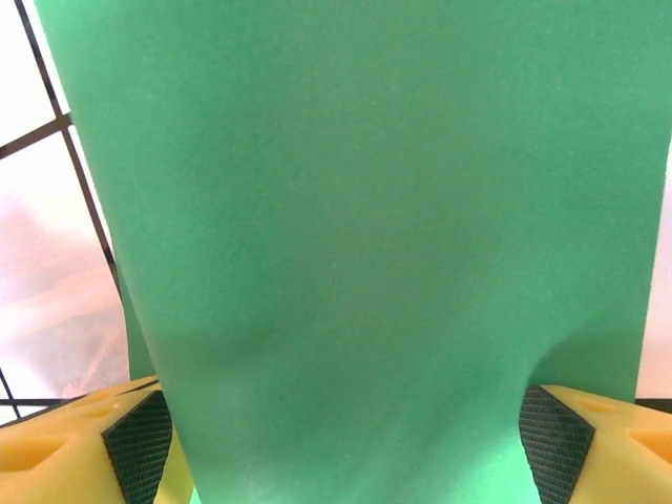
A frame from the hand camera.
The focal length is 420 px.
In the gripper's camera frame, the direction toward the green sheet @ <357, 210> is up.
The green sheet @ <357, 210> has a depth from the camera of 7.5 cm.
